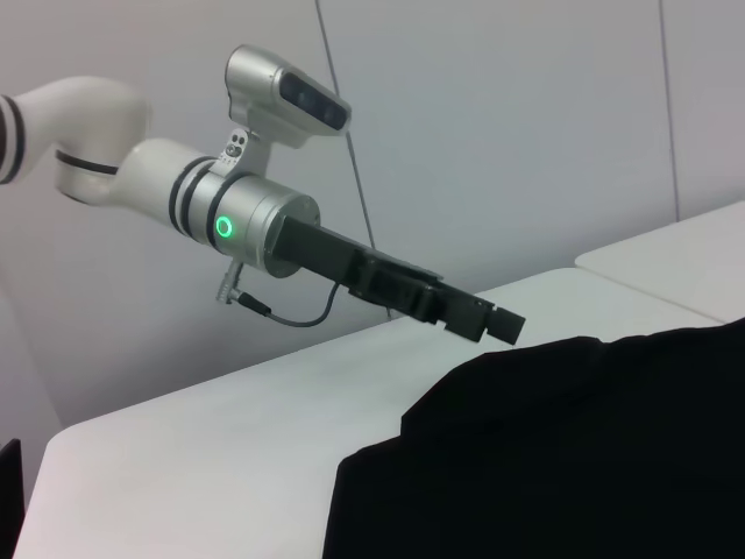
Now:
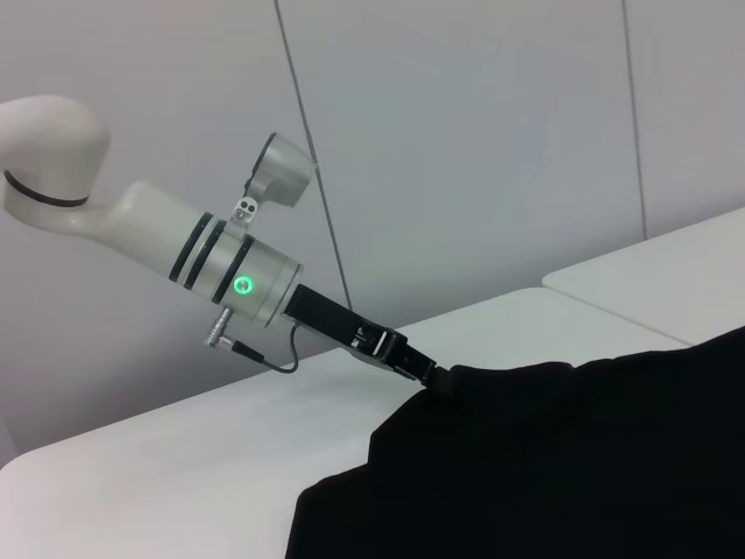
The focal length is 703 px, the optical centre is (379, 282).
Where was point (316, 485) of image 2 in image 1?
[355, 454]
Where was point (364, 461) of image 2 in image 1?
[398, 434]
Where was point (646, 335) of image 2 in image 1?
[680, 314]
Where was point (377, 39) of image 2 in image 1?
[411, 21]
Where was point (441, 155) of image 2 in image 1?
[474, 137]
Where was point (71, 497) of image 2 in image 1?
[120, 466]
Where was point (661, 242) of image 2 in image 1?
[695, 224]
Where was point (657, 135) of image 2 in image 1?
[691, 116]
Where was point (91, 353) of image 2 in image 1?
[134, 331]
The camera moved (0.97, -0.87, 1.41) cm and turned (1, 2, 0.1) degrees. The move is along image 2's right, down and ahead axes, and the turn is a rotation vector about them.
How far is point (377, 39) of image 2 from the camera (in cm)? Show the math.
Same point in image 1: (411, 21)
Lens distortion: small
Corrected for the turn = (411, 21) rotated by (-1, -2, -0.1) degrees = (386, 35)
Parallax in x = 386 - 377 = 9 px, too small to triangulate
Estimated depth ~ 75.5 cm
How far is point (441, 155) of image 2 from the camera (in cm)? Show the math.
Same point in image 1: (474, 137)
Lens distortion: small
Corrected for the turn = (474, 137) rotated by (-1, -2, -0.1) degrees = (449, 150)
Parallax in x = 449 - 441 = 8 px, too small to triangulate
Estimated depth ~ 81.1 cm
